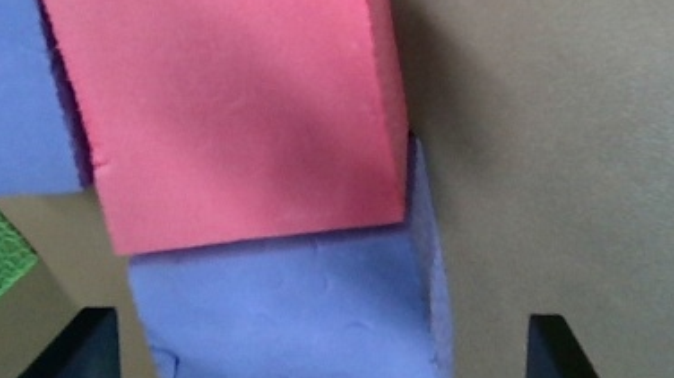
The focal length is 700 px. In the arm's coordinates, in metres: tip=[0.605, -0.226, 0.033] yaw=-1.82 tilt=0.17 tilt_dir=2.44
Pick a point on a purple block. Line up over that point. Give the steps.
Purple block: at (302, 375)
Going straight down, the gripper lands at: (324, 348)
Gap right in the picture ~ -0.002 m
Gap up in the picture ~ 0.007 m, after correcting for the viewing angle (in raw pixels, the point is below the landing spot)
Picture right, in the arm's axes = (cos(yaw), sin(yaw)) = (cos(-1.82), sin(-1.82)) = (-0.247, -0.969)
Picture up, in the arm's axes = (-sin(yaw), cos(yaw)) = (0.969, -0.247)
Move = gap right * picture right + gap up * picture up = -0.002 * (-0.247, -0.969) + 0.007 * (0.969, -0.247) = (0.007, 0.000) m
New position = tip + move = (0.605, -0.226) + (0.007, 0.000) = (0.612, -0.226) m
Length of the move = sqrt(0.007**2 + 0.000**2) = 0.007 m
Lined up to begin with (within 0.02 m)? 0.007 < 0.02, so yes
